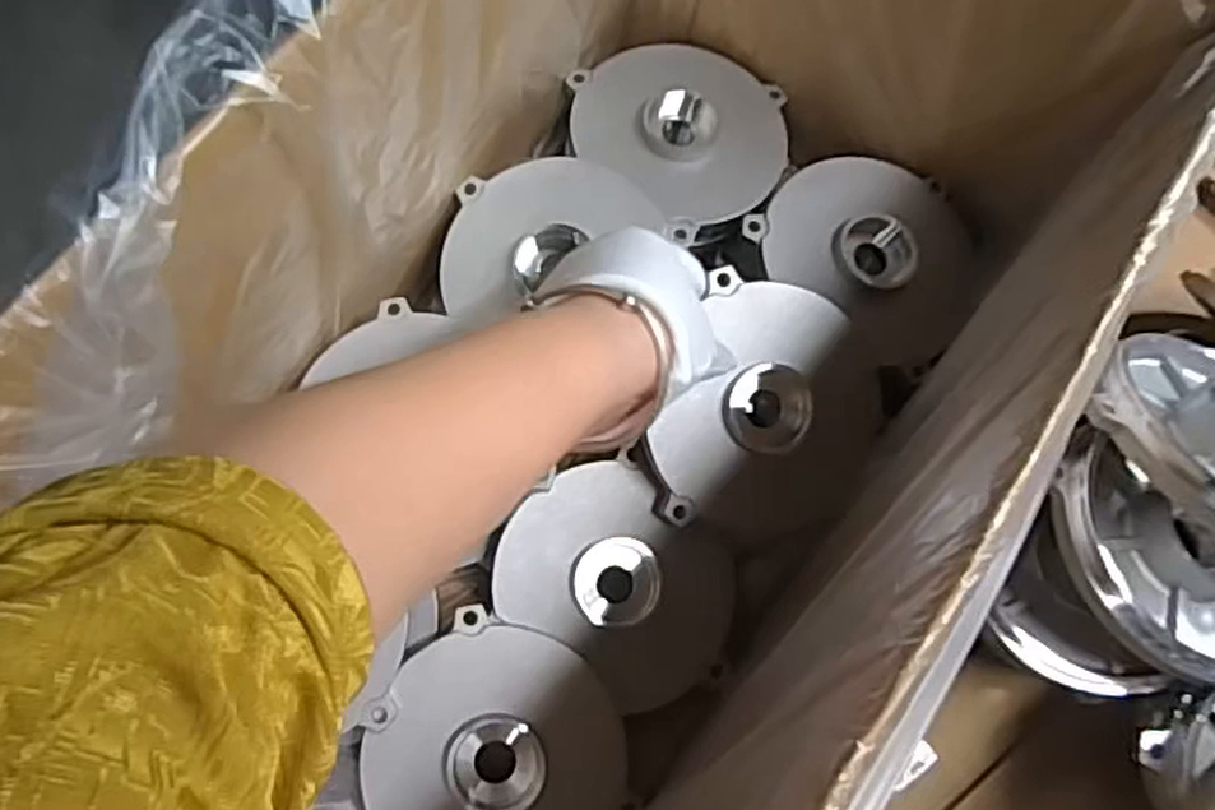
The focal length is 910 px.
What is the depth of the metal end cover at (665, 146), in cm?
47.9
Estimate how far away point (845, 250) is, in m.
0.447
